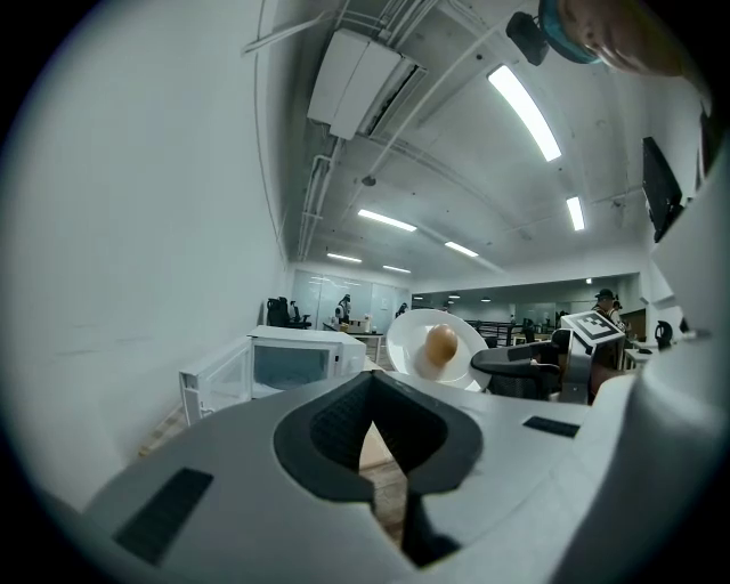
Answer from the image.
Q: Could you work out the distance between the microwave seen at (298,358) and the spot at pixel (500,179) in cm? No need to be exact. (Use "absent" if it's out of view.)
A: 352 centimeters
